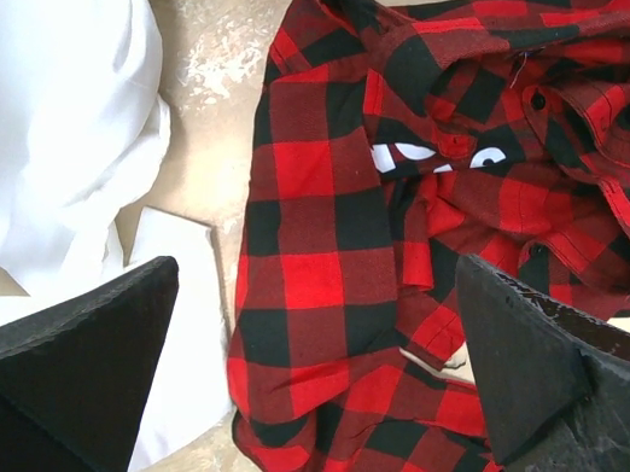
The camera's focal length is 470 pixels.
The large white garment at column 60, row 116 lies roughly 25.4cm from the fingertips.
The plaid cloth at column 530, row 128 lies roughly 24.3cm from the fingertips.
